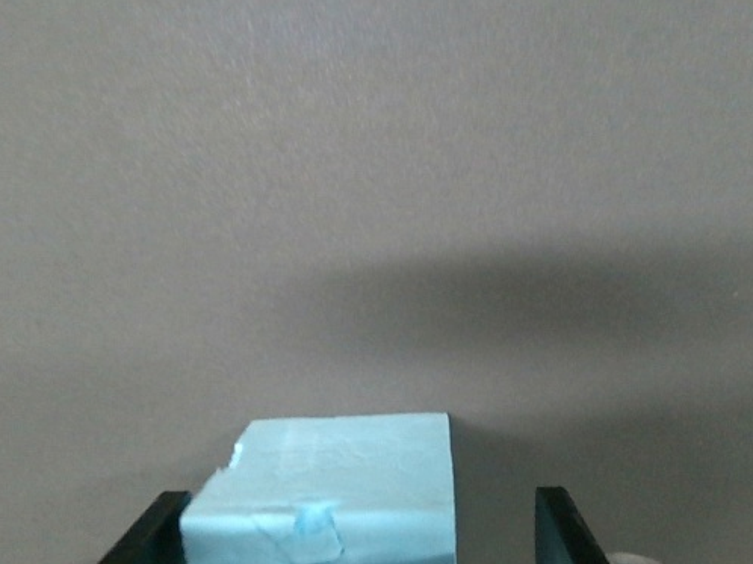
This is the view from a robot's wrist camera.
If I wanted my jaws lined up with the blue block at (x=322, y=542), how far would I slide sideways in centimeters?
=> 0.7 centimetres left
